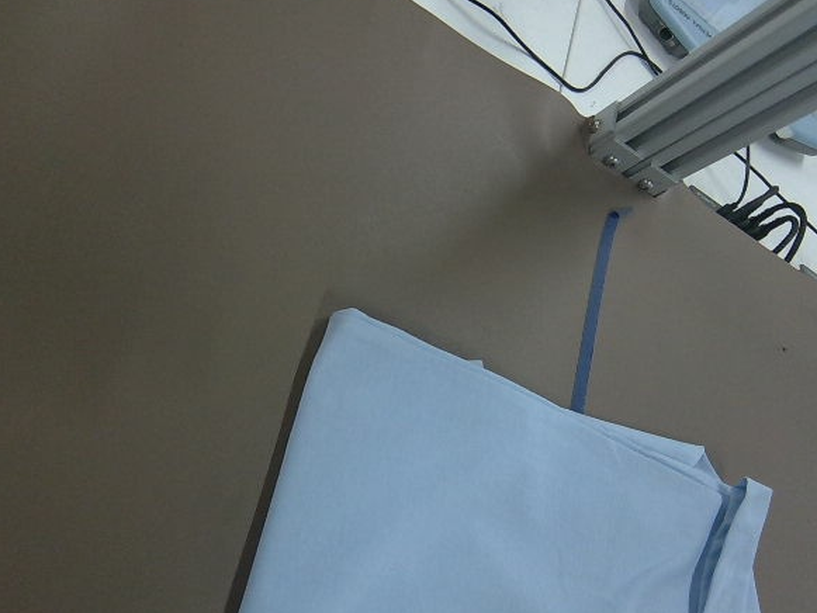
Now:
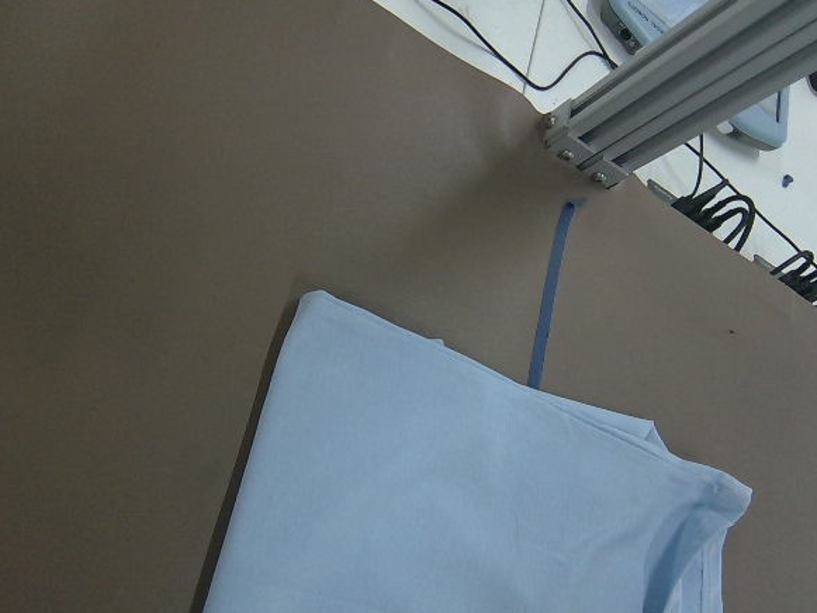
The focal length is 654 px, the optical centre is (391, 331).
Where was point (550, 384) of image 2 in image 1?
[595, 406]
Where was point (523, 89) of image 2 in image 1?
[560, 90]
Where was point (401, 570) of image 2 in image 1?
[437, 612]
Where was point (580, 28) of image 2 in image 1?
[618, 28]
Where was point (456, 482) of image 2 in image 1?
[496, 516]
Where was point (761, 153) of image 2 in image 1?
[805, 158]
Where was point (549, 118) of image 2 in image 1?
[592, 122]
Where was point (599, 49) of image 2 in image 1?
[638, 49]
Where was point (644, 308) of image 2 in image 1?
[693, 325]
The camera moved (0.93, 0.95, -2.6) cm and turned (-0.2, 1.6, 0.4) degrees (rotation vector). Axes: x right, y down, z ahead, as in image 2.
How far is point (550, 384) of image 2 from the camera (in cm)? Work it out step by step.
In image 1: (595, 406)
Lens distortion: small
Without the rotation = (595, 406) rotated by (0.2, -1.6, -0.4) degrees = (576, 402)
Parallax in x = 576 - 550 = 26 px
Pixels from centre = 576 - 391 = 185 px
Depth = (focal length × move right - pixels from centre × move ahead) / parallax = (654 × 0.93 - 185 × (-2.6)) / 26 = (608.22 - (-481)) / 26 = 1089.22 / 26 = 41.9 cm
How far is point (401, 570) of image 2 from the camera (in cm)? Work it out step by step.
In image 1: (437, 612)
Lens distortion: small
Without the rotation = (437, 612) rotated by (0.2, -1.6, -0.4) degrees = (421, 609)
Parallax in y = 609 - 570 = 39 px
Pixels from centre = 609 - 331 = 278 px
Depth = (focal length × move down - pixels from centre × move ahead) / parallax = (654 × 0.95 - 278 × (-2.6)) / 39 = (621.3 - (-722.8)) / 39 = 1344.1 / 39 = 34.5 cm
